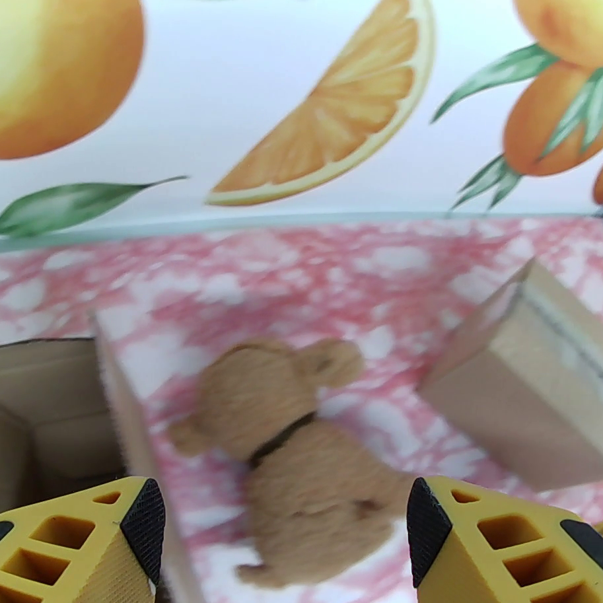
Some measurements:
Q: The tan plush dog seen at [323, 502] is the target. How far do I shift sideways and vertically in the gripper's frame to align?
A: 4.2 centimetres to the right, then 21.4 centimetres down
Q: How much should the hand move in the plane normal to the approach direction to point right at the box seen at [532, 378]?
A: 23.3 centimetres to the right, then 15.0 centimetres down
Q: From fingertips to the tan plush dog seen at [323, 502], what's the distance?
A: about 25.8 centimetres
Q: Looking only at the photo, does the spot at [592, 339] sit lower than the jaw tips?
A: no
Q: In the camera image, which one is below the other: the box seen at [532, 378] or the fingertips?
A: the fingertips
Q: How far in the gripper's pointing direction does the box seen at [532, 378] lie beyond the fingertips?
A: about 19.4 centimetres
